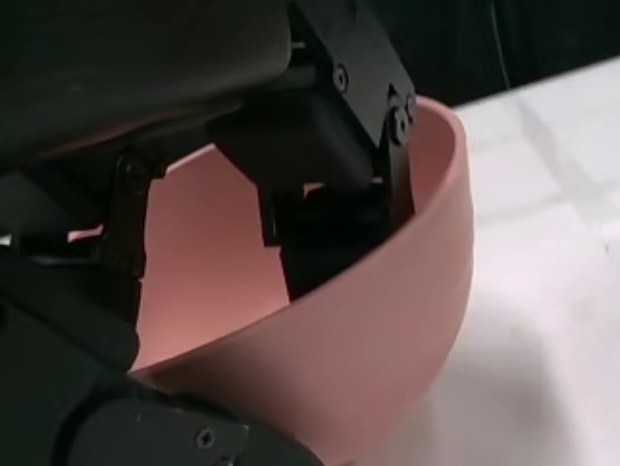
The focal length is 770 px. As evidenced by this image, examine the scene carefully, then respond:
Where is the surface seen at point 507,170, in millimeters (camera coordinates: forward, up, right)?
(347, 28, 89)

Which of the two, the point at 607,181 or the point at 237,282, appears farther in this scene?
the point at 607,181

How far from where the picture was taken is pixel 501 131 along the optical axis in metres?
0.402

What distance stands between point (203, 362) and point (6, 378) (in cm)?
4.4

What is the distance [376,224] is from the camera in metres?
0.138

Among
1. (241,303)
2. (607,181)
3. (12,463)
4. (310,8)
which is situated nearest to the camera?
(12,463)

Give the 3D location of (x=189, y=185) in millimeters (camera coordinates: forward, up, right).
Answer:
(224, 14, -35)

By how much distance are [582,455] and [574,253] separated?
0.100m

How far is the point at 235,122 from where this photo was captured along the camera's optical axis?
0.122 meters

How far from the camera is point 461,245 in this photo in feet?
0.500

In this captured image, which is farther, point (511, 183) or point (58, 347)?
point (511, 183)

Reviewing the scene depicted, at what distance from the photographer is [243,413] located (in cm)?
13.4

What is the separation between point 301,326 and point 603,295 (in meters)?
0.133

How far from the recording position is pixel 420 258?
0.450 feet

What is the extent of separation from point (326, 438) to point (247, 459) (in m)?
0.029

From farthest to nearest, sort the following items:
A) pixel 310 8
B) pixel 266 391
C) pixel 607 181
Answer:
pixel 607 181 → pixel 266 391 → pixel 310 8

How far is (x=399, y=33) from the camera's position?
0.631 metres

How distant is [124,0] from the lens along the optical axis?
0.230ft

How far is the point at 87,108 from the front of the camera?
0.224 ft

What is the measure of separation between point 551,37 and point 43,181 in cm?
63.0

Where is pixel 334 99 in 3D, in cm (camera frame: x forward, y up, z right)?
(11.7, 2.0, 0.4)

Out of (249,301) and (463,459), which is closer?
(463,459)
